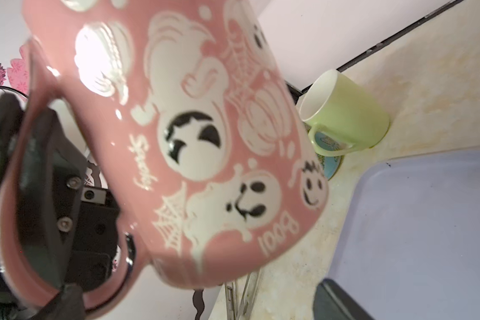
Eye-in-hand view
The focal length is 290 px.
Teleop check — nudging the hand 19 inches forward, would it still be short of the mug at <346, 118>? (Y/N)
N
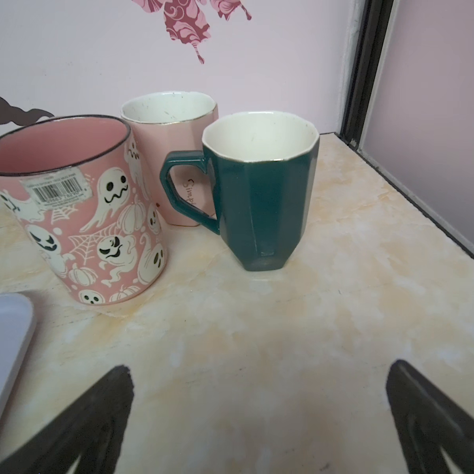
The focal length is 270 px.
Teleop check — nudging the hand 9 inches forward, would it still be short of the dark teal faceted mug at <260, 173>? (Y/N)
N
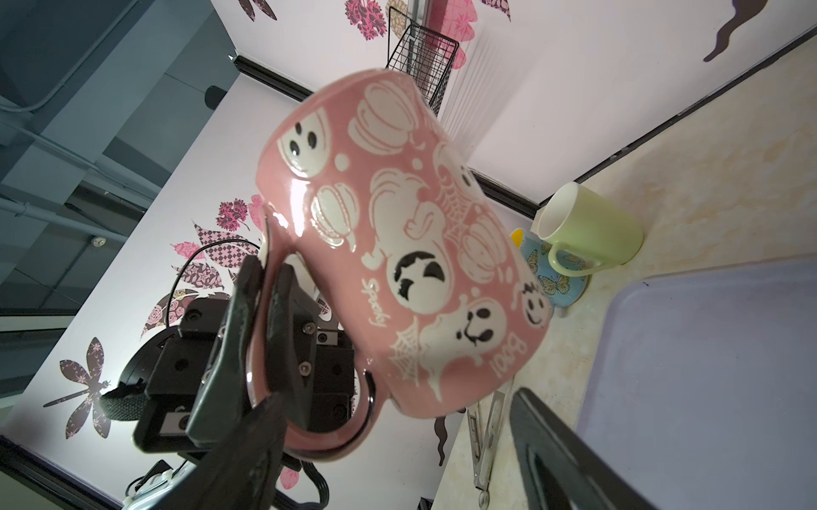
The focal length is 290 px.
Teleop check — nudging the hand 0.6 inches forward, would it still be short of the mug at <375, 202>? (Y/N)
Y
